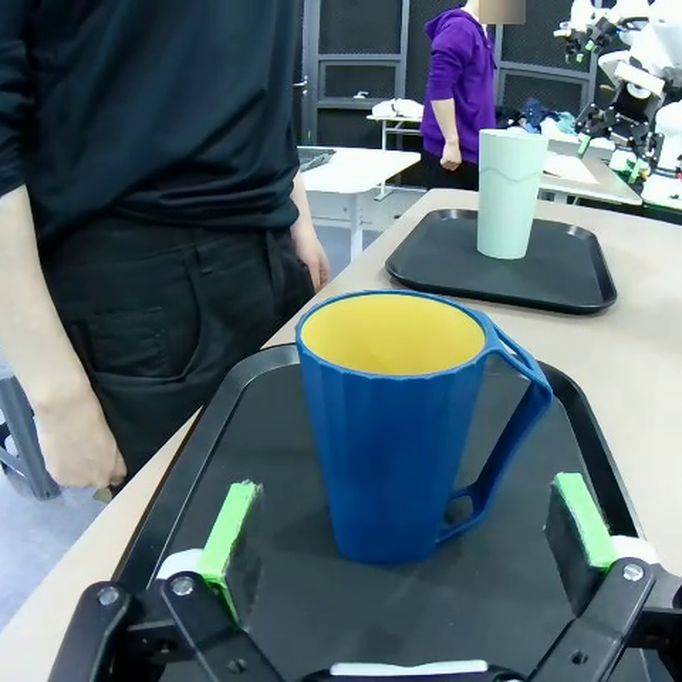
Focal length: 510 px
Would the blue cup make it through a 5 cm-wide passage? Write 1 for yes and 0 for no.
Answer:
0
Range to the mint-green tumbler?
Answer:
57.3 cm.
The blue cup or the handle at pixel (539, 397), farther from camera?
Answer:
The handle.
